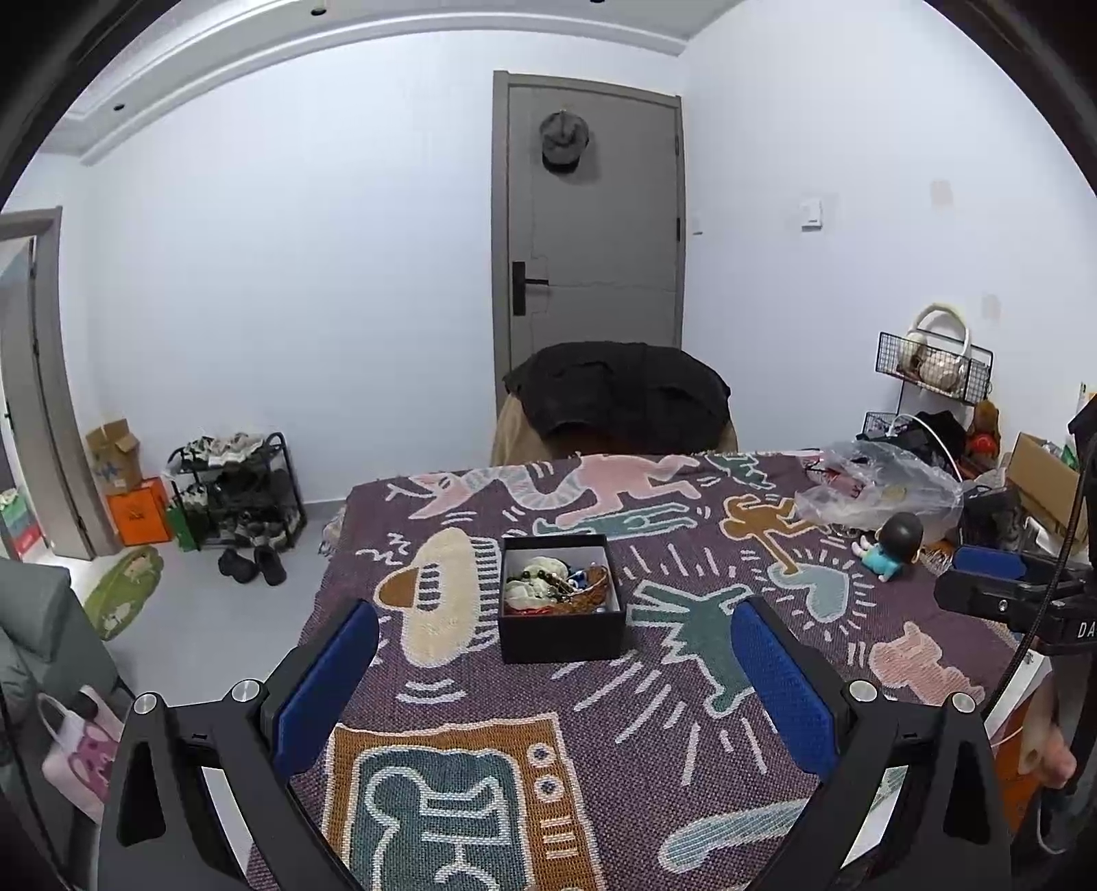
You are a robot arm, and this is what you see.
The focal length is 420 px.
**Question:** In this photo, which way must the patterned purple cloth at pixel <686, 685> travel vertically to reach the black jacket at pixel <621, 398>: up or down?
Options: up | down
**Answer:** up

**Question:** left or right: which way does the patterned purple cloth at pixel <686, 685> go to reach the shoe rack at pixel <236, 491>?
Options: right | left
**Answer:** left

**Question:** If the gripper picked up the shoe rack at pixel <236, 491>, would it bring it closer to the camera or farther from the camera to place it at the black jacket at pixel <621, 398>?
Options: farther | closer
**Answer:** closer

